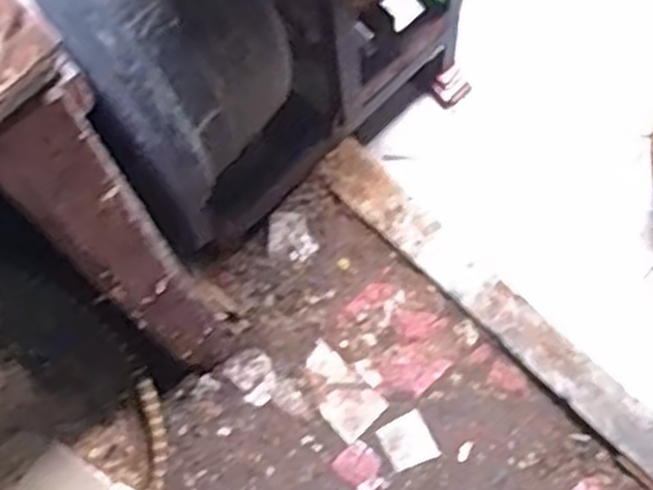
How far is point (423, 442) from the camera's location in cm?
137.8

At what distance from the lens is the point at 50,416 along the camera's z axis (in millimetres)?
1325

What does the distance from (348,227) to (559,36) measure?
0.68 meters

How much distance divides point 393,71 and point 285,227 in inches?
13.12

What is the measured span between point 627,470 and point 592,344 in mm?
306

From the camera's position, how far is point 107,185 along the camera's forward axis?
887 mm

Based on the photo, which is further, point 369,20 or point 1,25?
point 369,20

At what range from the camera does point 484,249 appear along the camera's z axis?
5.464 feet

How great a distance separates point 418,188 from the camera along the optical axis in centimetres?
171.0

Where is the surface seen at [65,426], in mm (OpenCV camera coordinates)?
(-393, 283, 1329)

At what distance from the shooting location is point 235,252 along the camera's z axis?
5.029 ft

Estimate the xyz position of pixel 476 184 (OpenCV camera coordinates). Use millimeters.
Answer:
(314, -121, 1713)

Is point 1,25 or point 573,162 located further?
point 573,162

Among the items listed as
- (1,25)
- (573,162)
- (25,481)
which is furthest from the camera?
(573,162)

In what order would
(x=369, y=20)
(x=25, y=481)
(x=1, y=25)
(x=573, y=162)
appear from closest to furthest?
1. (x=1, y=25)
2. (x=25, y=481)
3. (x=369, y=20)
4. (x=573, y=162)

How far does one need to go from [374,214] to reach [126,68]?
0.62m

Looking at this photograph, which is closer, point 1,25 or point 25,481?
point 1,25

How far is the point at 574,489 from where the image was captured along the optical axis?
52.20 inches

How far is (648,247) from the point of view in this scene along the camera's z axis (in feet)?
5.33

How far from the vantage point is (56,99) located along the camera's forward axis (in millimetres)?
761

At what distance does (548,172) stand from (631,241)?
0.727 feet

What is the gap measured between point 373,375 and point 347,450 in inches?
5.40

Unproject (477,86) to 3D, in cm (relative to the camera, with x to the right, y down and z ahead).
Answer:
(31.8, -32.2, 174.0)
